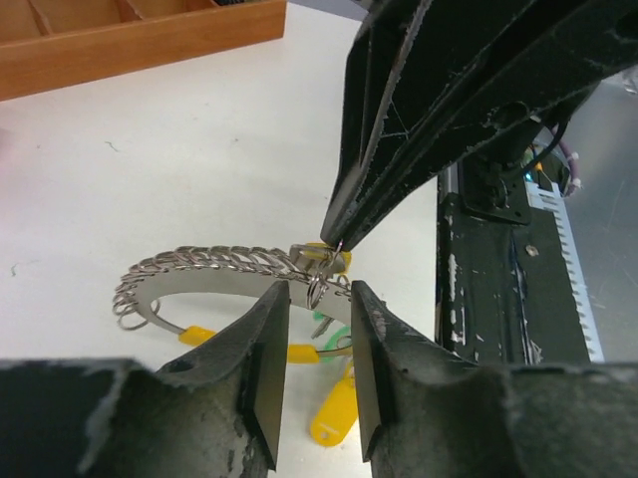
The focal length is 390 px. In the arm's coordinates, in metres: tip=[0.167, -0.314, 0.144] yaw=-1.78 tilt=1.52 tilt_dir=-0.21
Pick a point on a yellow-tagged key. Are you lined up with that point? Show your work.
Yellow-tagged key: pixel (335, 418)
Spot straight below the gripper: (312, 313)
Error right in the picture ≈ 0.025 m
Error up in the picture ≈ -0.021 m
Picture right, in the arm's axes = (cos(yaw), sin(yaw)) = (cos(-1.78), sin(-1.78)) = (-0.208, -0.978)
Picture up, in the arm's axes = (-sin(yaw), cos(yaw)) = (0.978, -0.208)
Move = error right × picture right + error up × picture up = 0.025 × (-0.208, -0.978) + (-0.021) × (0.978, -0.208) = (-0.026, -0.020) m
Target = tip + move = (0.167, -0.314) + (-0.026, -0.020) = (0.141, -0.334) m
Distance to move = √((-0.026)² + (-0.020)²) = 0.033 m
Lined up (within 0.02 m)? 0.033 ≥ 0.02, so no
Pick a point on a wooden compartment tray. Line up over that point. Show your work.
Wooden compartment tray: pixel (58, 44)
Spot straight below the gripper: (312, 313)
Error right in the picture ≈ -0.231 m
Error up in the picture ≈ 0.279 m
Picture right, in the arm's axes = (cos(yaw), sin(yaw)) = (cos(-1.78), sin(-1.78)) = (-0.208, -0.978)
Picture up, in the arm's axes = (-sin(yaw), cos(yaw)) = (0.978, -0.208)
Move = error right × picture right + error up × picture up = -0.231 × (-0.208, -0.978) + 0.279 × (0.978, -0.208) = (0.321, 0.168) m
Target = tip + move = (0.167, -0.314) + (0.321, 0.168) = (0.488, -0.146) m
Distance to move = √(0.321² + 0.168²) = 0.362 m
Lined up before moving (within 0.02 m)? 0.362 ≥ 0.02, so no
